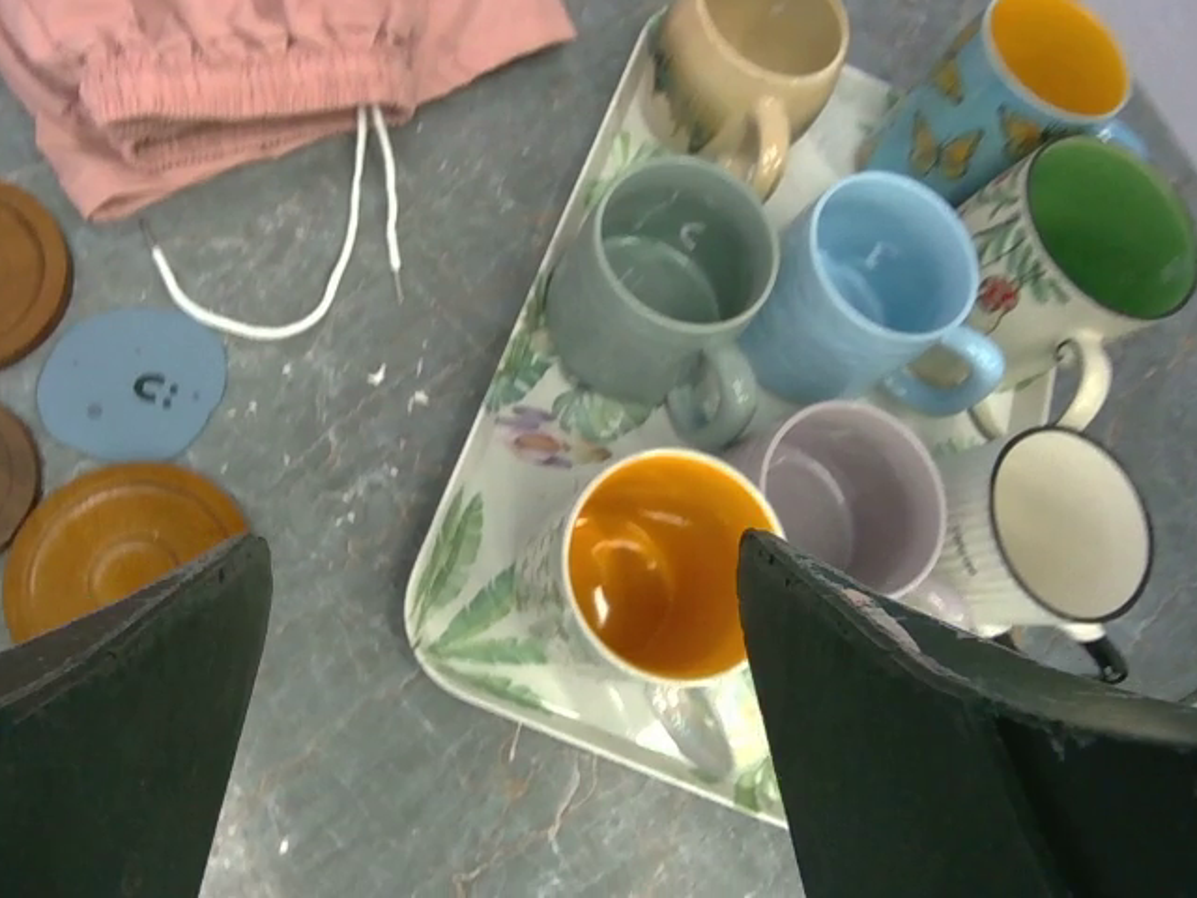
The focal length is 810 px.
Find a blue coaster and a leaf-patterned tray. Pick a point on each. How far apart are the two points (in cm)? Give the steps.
Blue coaster: pixel (131, 384), depth: about 39.8 cm
Leaf-patterned tray: pixel (548, 431), depth: about 42.9 cm
Difference across the image: about 20.8 cm
Depth difference = 42.9 - 39.8 = 3.1 cm
Total distance = sqrt(difference across the image^2 + depth difference^2) = sqrt(20.8^2 + 3.1^2) = 21.0 cm
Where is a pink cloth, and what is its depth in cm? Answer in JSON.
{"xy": [174, 88], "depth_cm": 38.9}
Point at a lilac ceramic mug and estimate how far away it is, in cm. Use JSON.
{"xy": [842, 468], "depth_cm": 41.8}
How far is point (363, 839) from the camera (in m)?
0.366
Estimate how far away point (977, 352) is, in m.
0.392
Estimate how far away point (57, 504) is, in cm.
36.9
